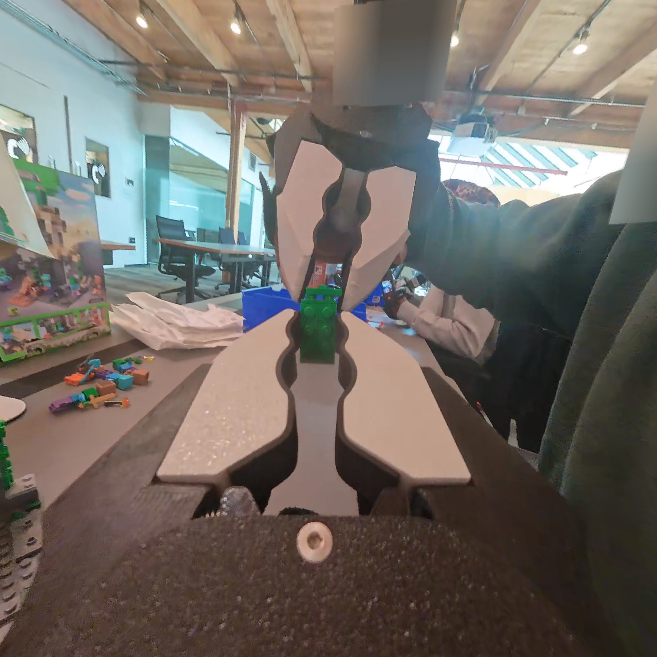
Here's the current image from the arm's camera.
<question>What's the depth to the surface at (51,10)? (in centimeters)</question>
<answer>354.2 centimeters</answer>
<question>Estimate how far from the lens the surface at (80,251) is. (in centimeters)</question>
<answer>48.8 centimeters</answer>
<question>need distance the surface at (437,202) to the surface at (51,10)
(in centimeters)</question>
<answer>592.8 centimeters</answer>
